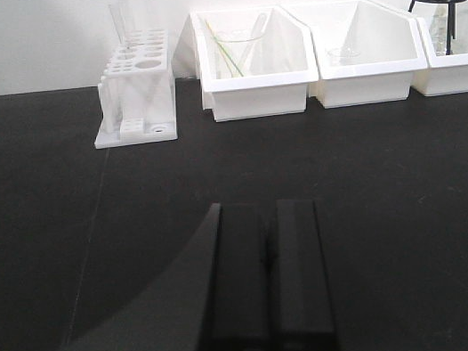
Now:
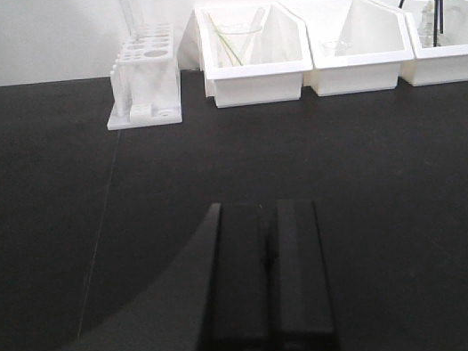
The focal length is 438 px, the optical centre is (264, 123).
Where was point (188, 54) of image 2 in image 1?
[183, 61]
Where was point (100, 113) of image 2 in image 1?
[87, 129]
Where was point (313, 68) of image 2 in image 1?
[319, 78]
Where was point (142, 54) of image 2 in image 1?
[133, 65]
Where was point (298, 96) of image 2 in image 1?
[303, 109]
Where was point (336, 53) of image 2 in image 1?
[343, 62]
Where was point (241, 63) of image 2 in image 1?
[241, 73]
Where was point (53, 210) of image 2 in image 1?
[30, 247]
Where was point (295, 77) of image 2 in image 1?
[300, 88]
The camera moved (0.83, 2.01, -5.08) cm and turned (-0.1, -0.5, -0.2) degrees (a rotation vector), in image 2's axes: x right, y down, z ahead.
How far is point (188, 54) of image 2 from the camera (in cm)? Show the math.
In image 1: (183, 61)
Lens distortion: small
Corrected for the turn = (183, 61) rotated by (0.1, 0.5, 0.2) degrees = (187, 60)
Disparity in y = 60 − 54 = 6 px, too small to triangulate
Estimated depth ≈ 82.1 cm
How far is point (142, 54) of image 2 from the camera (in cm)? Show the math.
In image 1: (133, 65)
Lens distortion: small
Corrected for the turn = (133, 65) rotated by (0.1, 0.5, 0.2) degrees = (137, 64)
Disparity in y = 64 − 54 = 10 px
Pixels from centre = 64 − 123 = -59 px
Depth = (focal length × move down − pixels from centre × move ahead) ÷ disparity = (438 × 2.01 − (-59) × (-5.08)) ÷ 10 = (880.38 − 299.72) ÷ 10 = 580.66 ÷ 10 = 58.1 cm
